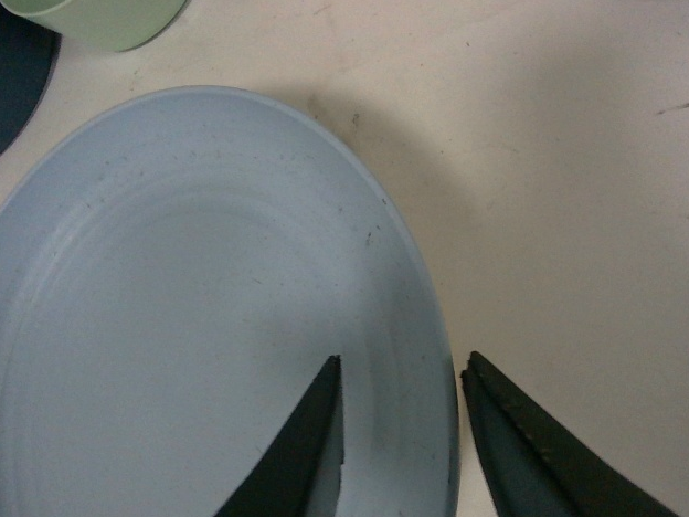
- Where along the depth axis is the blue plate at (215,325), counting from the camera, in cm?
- The estimated depth of the blue plate at (215,325) from the camera is 16.4cm.
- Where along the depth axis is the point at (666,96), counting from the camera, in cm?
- The estimated depth of the point at (666,96) from the camera is 13.8cm.
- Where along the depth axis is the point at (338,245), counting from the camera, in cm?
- The estimated depth of the point at (338,245) from the camera is 14.8cm.
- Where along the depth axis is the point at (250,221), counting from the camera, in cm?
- The estimated depth of the point at (250,221) from the camera is 16.9cm.
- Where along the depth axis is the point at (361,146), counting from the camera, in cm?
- The estimated depth of the point at (361,146) from the camera is 17.8cm.
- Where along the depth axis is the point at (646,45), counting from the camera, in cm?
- The estimated depth of the point at (646,45) from the camera is 14.4cm.
